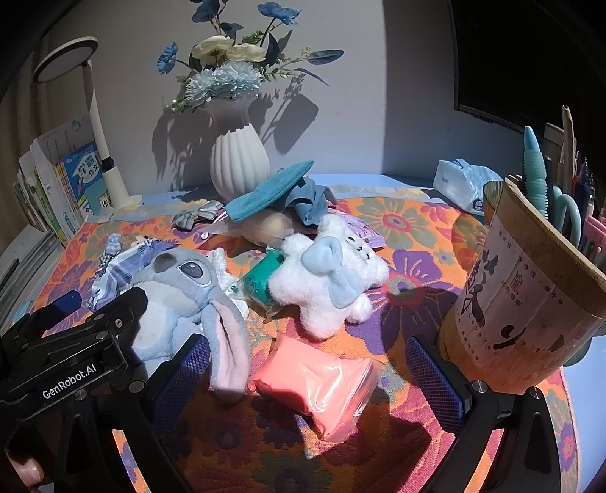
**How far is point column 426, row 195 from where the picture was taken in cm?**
It's 33.4 cm away.

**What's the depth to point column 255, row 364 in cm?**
Somewhere near 15.0 cm.

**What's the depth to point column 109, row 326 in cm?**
Close to 8.8 cm.

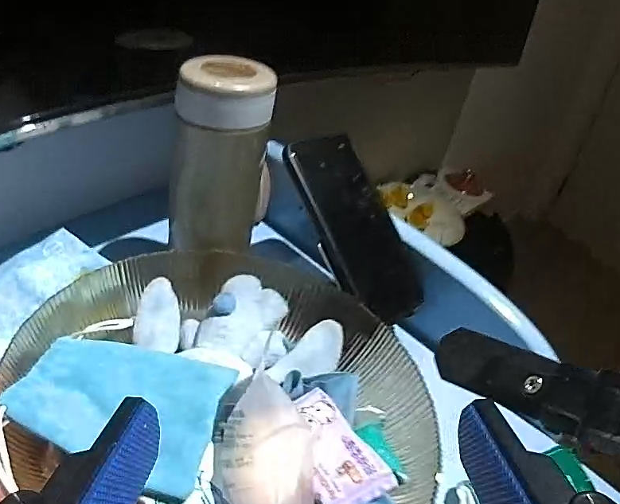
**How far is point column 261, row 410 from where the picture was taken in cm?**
It's 22.9 cm away.

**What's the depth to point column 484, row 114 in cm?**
Somewhere near 122.7 cm.

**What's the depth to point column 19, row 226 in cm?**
Close to 41.9 cm.

